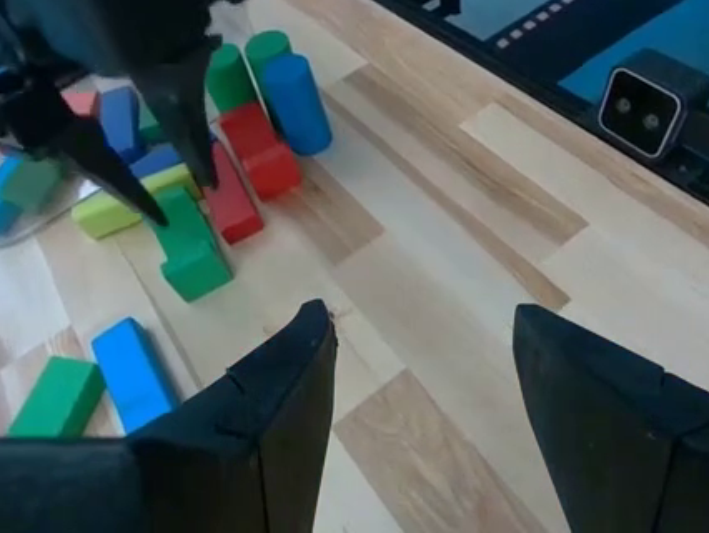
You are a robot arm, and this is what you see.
In the gripper's frame, the blue cylinder sits relative to its pointing line, up or down, at 2.2 cm up.
In the gripper's frame, the green bar block @ (57, 410) sits relative to its pointing line, up or down, at 11.4 cm down.
With respect to the gripper tips, the lateral displacement of the blue cylinder is 6.1 cm to the left.
The lateral correction needed for the green bar block @ (57, 410) is to the left.
The along-axis distance from the fingertips to the blue cylinder works out to 24.1 cm.
